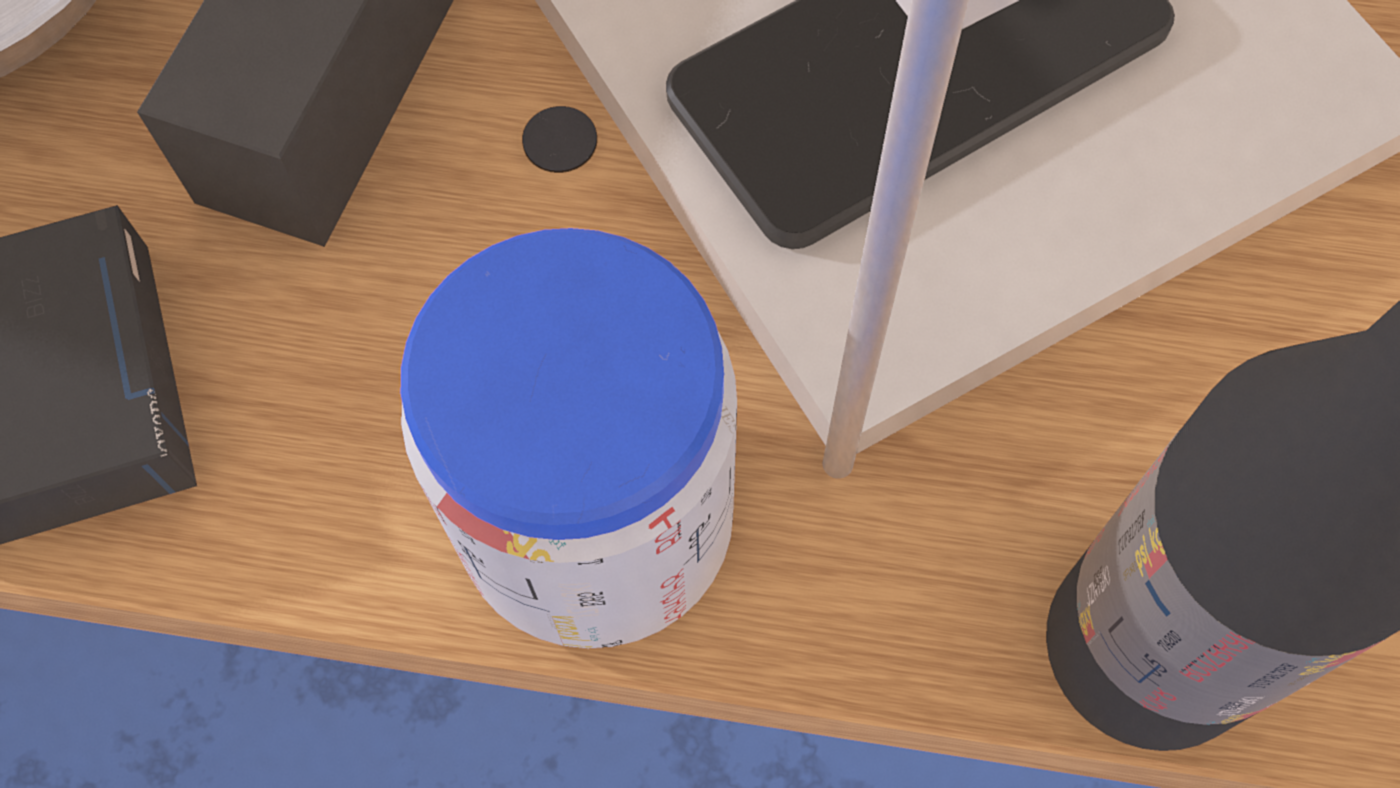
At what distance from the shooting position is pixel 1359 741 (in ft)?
1.369

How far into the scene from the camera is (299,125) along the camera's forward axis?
43.5 cm

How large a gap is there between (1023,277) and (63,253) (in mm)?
285

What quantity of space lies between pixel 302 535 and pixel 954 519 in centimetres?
19.1

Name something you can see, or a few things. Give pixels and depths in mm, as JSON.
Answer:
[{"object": "coin", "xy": [559, 139], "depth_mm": 492}, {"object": "jar", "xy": [575, 433], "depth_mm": 336}]

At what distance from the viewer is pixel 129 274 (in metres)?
0.445

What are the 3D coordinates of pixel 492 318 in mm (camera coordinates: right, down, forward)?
(-48, -17, 347)

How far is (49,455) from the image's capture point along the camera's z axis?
423 millimetres

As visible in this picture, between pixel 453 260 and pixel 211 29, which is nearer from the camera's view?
pixel 211 29

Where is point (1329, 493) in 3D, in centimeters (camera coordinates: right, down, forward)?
(11.2, 1.8, 26.9)

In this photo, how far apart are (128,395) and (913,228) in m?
0.235

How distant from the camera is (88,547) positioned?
1.450ft

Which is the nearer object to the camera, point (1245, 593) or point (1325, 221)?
point (1245, 593)

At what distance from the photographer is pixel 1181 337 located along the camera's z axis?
18.31 inches

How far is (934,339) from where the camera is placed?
44.7 cm

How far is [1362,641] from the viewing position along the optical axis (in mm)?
300

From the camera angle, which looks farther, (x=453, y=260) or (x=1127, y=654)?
(x=453, y=260)

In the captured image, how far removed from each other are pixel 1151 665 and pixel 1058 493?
95 millimetres
